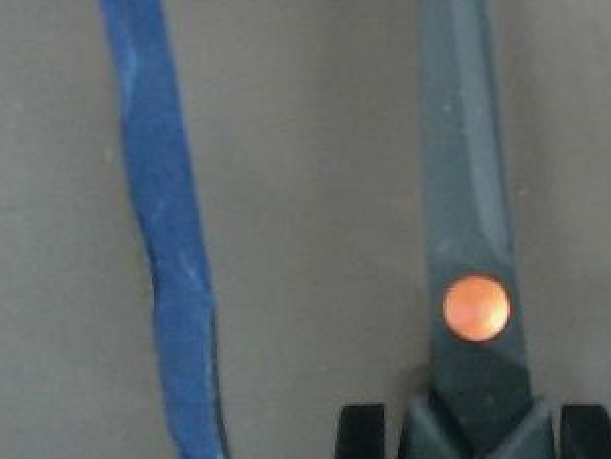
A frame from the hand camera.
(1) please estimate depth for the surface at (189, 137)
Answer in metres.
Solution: 0.159 m.
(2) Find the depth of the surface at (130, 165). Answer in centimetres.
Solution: 16.1 cm.
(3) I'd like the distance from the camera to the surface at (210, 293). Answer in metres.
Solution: 0.163 m.
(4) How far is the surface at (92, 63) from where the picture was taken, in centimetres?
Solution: 15.9 cm.
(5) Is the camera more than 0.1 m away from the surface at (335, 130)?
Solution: Yep.
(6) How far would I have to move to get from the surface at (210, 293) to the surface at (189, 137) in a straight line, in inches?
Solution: 1.1 in.
